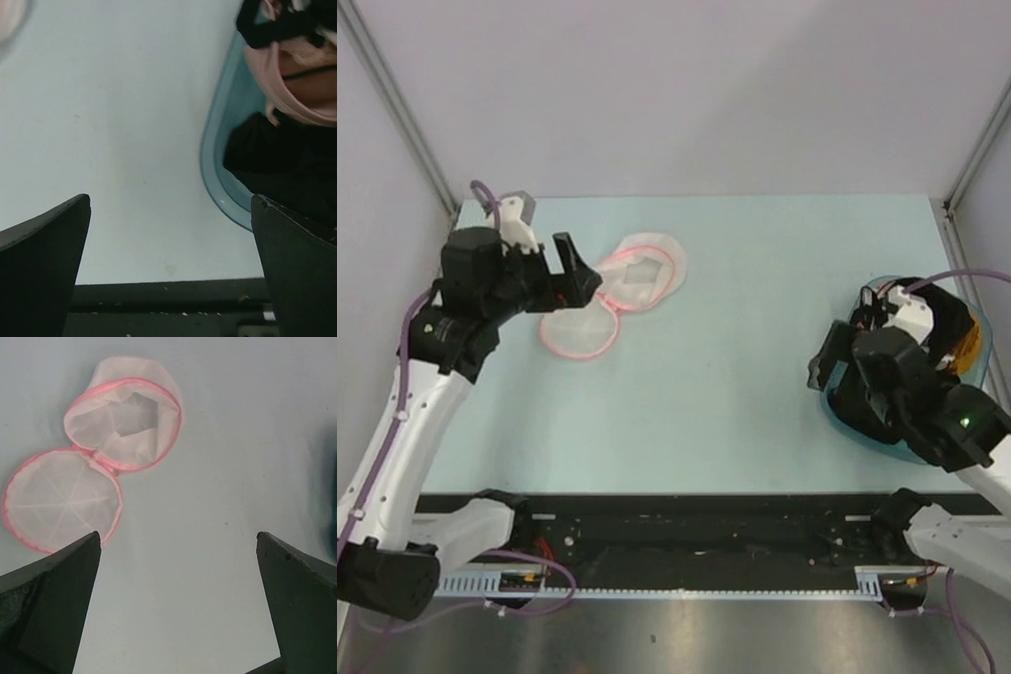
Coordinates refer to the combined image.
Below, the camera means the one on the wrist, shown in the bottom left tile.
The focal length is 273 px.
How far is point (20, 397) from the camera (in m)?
0.404
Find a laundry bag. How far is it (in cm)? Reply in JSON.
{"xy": [94, 463], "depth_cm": 42.3}
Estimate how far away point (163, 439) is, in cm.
45.9
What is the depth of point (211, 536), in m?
0.470
